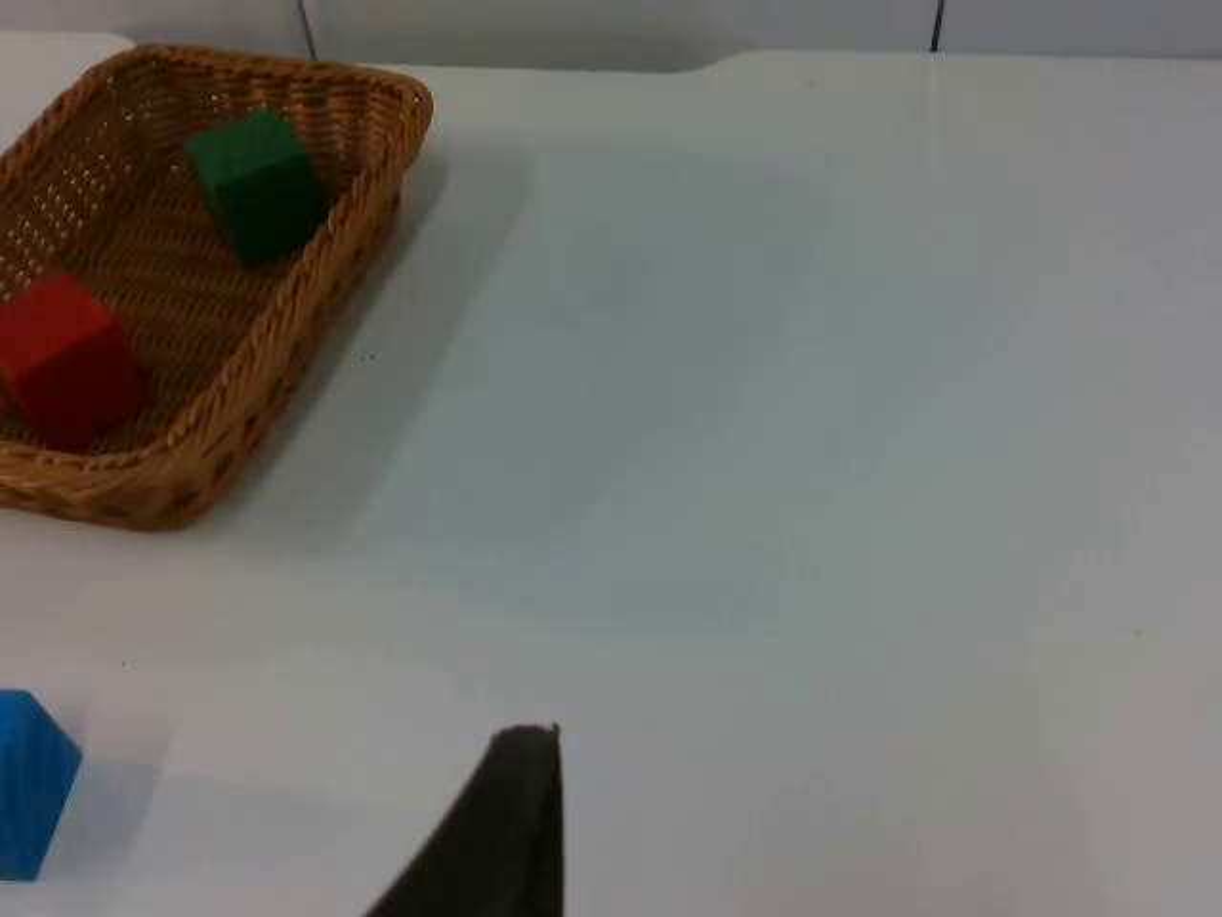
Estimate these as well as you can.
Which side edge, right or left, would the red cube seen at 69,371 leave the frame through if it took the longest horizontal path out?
Right
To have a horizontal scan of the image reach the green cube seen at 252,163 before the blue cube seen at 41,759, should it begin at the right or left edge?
Right
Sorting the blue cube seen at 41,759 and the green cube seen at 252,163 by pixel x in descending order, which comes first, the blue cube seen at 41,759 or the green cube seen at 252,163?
The green cube
